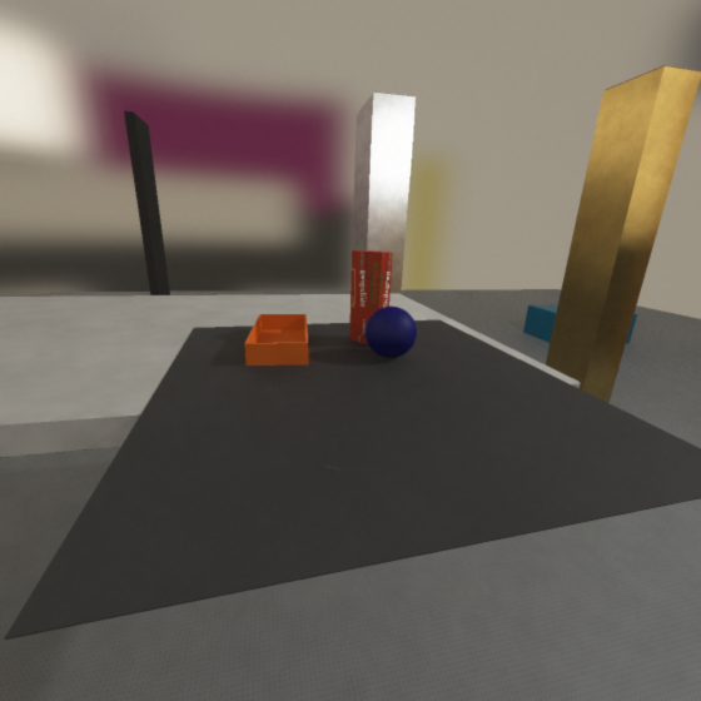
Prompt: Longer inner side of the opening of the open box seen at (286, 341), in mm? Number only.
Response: 129

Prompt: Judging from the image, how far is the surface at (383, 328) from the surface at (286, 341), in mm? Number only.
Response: 135

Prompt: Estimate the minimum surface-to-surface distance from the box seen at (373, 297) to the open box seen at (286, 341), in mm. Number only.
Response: 54

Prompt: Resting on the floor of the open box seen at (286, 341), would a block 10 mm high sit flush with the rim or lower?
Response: Yes.

